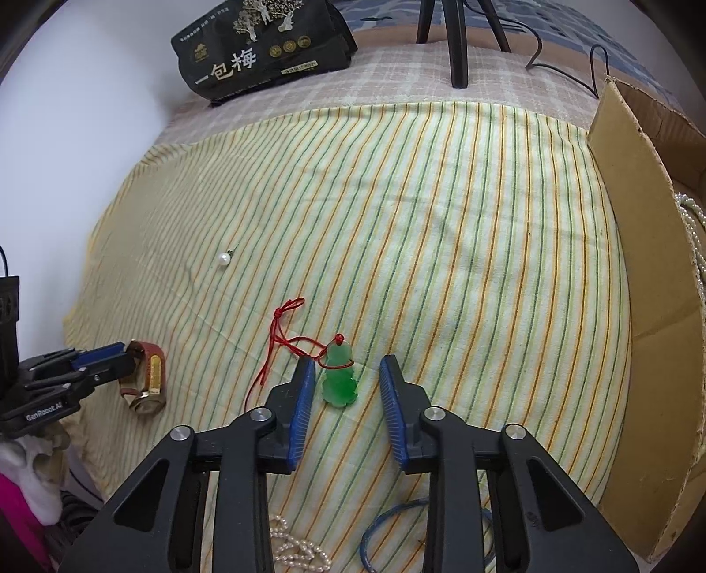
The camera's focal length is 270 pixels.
<question>Given 2 inches, is the surface at <297, 268> nearer the camera than that?
[1] No
[2] Yes</question>
<answer>[1] No</answer>
<question>Quick one: depth of the surface at <489, 274>?
[1] 2 inches
[2] 5 inches</question>
<answer>[2] 5 inches</answer>
<question>Hey, which is nearer the camera, the surface at <144, 309> or the surface at <498, 180>?
[1] the surface at <144, 309>
[2] the surface at <498, 180></question>
<answer>[2] the surface at <498, 180></answer>
